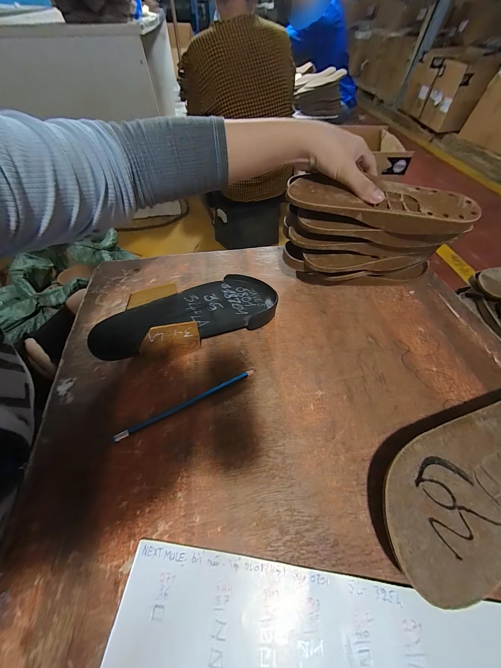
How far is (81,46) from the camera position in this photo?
943 mm

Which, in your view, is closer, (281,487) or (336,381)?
(281,487)

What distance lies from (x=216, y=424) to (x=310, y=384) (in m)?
0.122

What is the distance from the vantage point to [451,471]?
0.203 meters

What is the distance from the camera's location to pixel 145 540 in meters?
0.202

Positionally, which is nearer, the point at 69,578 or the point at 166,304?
the point at 69,578

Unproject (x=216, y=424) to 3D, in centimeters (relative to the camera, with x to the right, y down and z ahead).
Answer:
(-3.8, 10.3, 25.7)

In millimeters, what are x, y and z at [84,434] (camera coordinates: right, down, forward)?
(-185, 113, 254)

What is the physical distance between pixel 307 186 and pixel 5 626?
521 millimetres

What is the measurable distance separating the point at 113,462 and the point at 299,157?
1.354ft

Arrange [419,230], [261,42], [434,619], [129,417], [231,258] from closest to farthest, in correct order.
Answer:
[434,619] → [129,417] → [419,230] → [231,258] → [261,42]

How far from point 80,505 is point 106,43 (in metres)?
1.573

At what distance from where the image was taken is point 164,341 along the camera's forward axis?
0.886 feet

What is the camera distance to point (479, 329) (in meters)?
0.327

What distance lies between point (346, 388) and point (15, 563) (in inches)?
13.90

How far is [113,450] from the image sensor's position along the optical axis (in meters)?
0.244

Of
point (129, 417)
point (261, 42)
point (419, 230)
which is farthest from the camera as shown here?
point (261, 42)

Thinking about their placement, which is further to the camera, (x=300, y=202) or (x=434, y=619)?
(x=300, y=202)

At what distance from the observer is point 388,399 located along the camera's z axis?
27.1 cm

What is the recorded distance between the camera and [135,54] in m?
0.955

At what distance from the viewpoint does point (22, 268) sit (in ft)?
1.948

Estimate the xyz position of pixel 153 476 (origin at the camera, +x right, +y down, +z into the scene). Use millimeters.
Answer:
(-98, 145, 231)

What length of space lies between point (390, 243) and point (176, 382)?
34.4 centimetres
